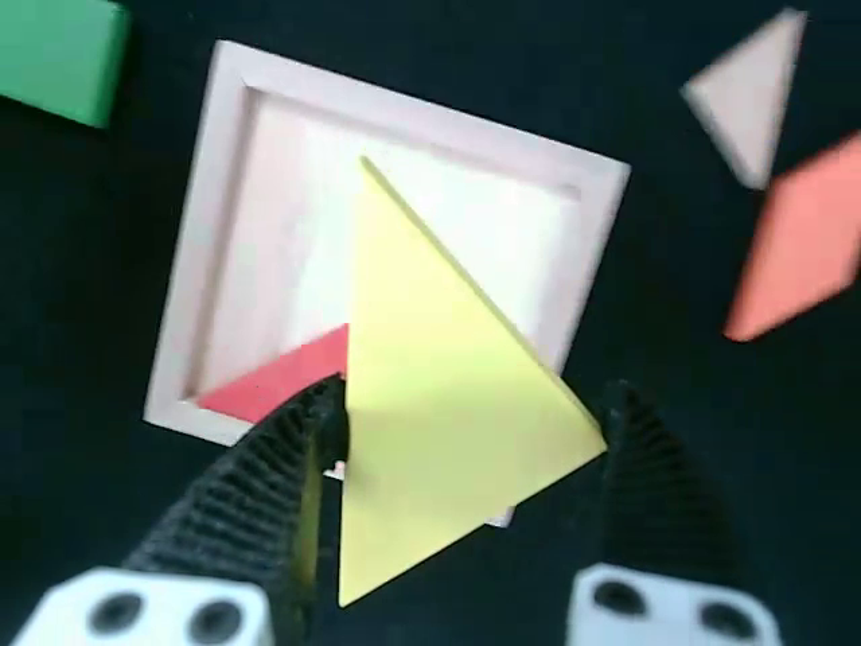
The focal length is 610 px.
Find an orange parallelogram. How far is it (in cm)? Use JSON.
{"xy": [801, 248], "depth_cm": 18.4}
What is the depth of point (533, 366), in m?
0.110
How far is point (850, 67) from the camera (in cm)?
18.2
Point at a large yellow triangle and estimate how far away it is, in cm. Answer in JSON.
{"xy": [431, 446], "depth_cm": 11.9}
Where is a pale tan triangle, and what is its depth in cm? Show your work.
Position in the image: (747, 88)
Edge pixels: (688, 80), (787, 102)
Apparent size = √((787 - 688)² + (102 - 80)²) = 101 px
Actual size ≈ 3.1 cm
Distance = focal length × actual size / apparent size = 610 × 3.1 / 101 = 18.7 cm
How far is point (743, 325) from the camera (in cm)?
19.3
